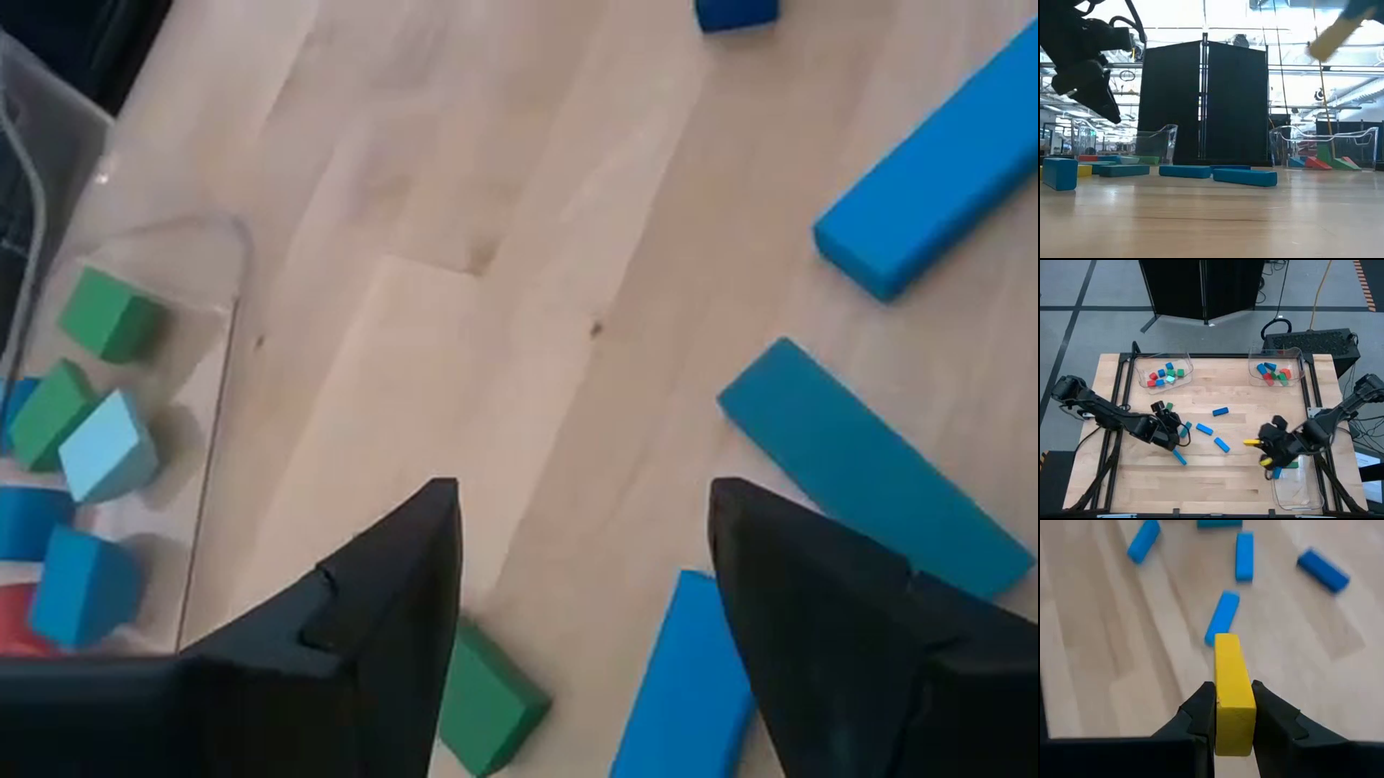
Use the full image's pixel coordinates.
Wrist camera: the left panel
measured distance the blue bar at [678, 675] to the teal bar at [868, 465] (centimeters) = 6.7
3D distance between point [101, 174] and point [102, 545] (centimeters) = 20.5
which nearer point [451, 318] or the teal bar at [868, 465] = teal bar at [868, 465]
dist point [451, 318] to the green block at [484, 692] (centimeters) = 12.0
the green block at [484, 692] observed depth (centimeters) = 18.7
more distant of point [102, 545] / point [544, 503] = point [102, 545]
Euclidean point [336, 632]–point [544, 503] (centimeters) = 15.1
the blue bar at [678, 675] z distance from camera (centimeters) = 16.8
